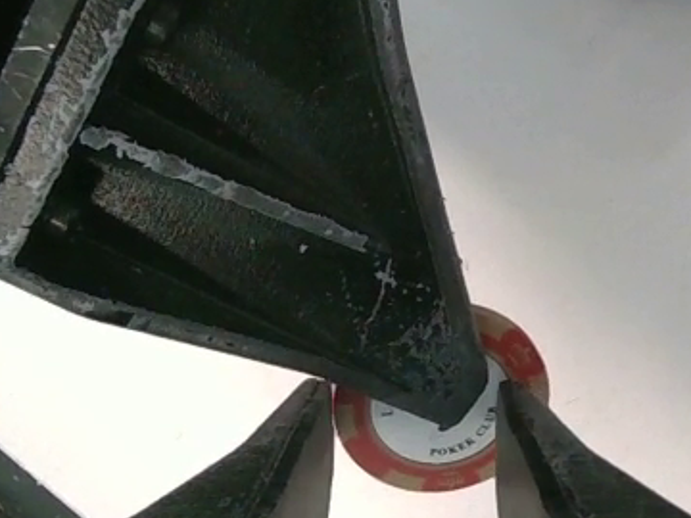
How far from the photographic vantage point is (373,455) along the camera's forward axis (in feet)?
0.481

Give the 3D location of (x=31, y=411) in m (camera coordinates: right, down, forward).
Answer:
(-0.091, 0.045, 0.250)

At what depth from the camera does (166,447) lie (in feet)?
0.826

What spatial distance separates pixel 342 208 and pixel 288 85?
19mm

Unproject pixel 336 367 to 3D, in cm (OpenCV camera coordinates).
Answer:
(-0.1, 1.7, 13.1)

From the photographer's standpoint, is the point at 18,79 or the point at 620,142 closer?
the point at 18,79

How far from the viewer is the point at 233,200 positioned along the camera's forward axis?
0.116m

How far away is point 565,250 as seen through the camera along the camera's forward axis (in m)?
0.241

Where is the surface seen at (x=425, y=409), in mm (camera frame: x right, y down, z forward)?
(14, 25, 137)

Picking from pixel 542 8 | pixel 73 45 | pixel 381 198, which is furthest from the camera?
pixel 542 8

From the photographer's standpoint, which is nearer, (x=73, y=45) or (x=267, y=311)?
(x=73, y=45)

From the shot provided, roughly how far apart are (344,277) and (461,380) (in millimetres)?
29

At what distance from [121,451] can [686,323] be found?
0.575 ft

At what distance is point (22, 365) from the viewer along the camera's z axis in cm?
24.8

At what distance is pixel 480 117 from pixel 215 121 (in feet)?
0.448

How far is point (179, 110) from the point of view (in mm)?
112

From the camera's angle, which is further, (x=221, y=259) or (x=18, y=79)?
(x=221, y=259)

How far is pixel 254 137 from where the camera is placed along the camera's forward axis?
0.114m

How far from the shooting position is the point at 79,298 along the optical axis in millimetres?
111

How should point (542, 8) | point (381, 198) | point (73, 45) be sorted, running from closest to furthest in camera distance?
point (73, 45), point (381, 198), point (542, 8)

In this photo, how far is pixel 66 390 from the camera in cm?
24.9

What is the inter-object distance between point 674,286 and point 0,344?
0.654 feet

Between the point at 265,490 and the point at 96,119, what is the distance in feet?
0.163
